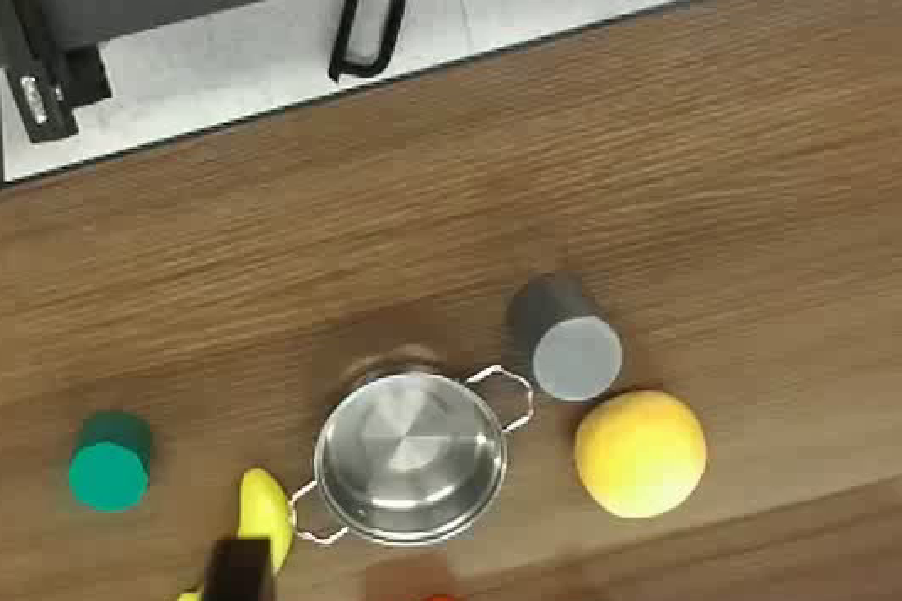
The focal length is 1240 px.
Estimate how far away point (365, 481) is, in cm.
67.1
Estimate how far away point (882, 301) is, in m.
0.655
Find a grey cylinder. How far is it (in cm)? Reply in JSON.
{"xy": [569, 350], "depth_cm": 58.0}
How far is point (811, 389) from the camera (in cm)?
67.6
